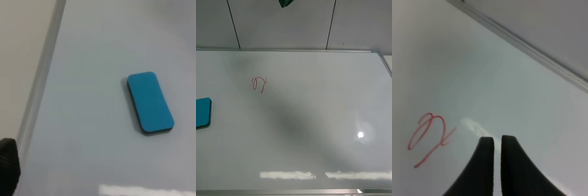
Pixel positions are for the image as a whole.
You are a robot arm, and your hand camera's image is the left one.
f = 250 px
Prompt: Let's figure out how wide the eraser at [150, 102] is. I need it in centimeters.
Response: about 5.0 cm

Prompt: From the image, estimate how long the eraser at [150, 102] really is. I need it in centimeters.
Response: about 10.8 cm

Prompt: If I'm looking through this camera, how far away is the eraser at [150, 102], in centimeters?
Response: about 39.6 cm

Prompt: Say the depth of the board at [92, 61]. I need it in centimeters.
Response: about 46.1 cm

